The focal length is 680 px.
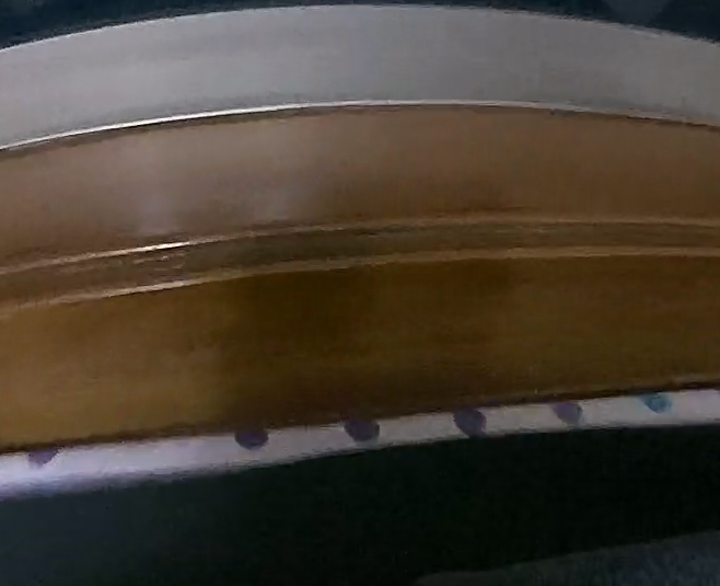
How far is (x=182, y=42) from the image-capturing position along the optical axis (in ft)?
0.815

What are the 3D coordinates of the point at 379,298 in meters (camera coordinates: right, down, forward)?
(0.006, 0.002, 0.217)

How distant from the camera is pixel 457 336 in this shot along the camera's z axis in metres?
0.229

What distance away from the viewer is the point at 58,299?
7.79 inches

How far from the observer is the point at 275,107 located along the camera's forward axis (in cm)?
27.2

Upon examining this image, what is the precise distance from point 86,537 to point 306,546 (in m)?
0.077

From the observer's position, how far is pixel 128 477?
0.225 m

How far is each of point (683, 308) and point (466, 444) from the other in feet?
0.329

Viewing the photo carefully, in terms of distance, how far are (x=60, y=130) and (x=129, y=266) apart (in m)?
0.091

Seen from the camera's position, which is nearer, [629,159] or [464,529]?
[464,529]

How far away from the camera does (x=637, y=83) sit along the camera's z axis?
29.2 cm

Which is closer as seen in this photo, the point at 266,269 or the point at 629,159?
the point at 266,269

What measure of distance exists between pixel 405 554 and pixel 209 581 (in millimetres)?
63

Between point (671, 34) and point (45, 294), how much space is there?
283mm

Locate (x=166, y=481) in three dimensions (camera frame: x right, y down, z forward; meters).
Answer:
(-0.069, 0.064, 0.224)

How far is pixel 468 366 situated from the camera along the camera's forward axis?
23.9 centimetres

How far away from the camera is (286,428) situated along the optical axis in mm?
243

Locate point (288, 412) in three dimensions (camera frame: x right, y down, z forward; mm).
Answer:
(-26, 42, 239)

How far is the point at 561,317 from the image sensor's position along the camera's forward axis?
0.766ft

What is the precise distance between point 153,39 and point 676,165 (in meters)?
0.227
